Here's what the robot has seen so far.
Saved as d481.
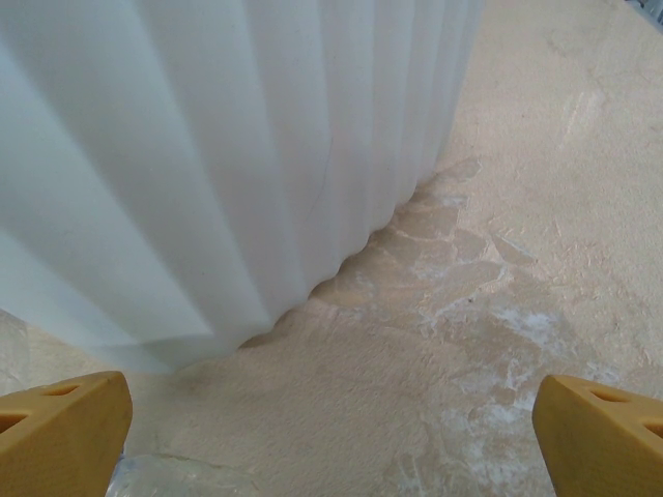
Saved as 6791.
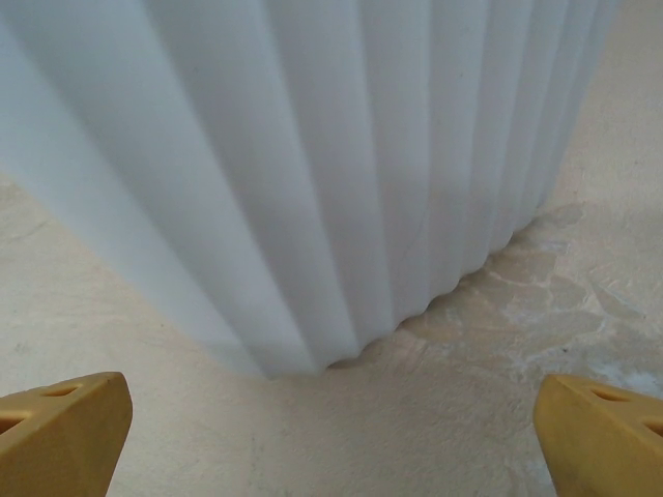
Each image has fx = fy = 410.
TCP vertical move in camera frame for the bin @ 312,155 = Up.
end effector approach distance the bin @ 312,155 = 1.6 centimetres.
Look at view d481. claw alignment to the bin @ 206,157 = 2.5 centimetres left; 5.2 centimetres up.
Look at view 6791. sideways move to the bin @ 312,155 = 0.4 centimetres left.
